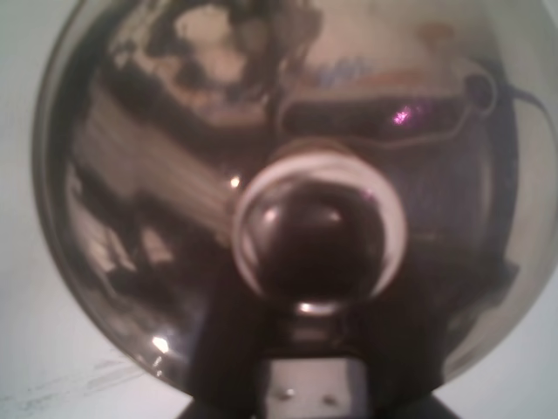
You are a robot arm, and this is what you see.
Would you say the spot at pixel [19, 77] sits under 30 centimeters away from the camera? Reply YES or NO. YES
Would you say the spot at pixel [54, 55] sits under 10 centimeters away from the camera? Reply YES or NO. NO
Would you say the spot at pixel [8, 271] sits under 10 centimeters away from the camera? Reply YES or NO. NO
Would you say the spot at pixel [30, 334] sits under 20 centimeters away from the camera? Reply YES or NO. NO
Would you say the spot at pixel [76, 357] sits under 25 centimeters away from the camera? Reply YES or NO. NO
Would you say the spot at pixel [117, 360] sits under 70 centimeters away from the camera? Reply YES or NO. YES
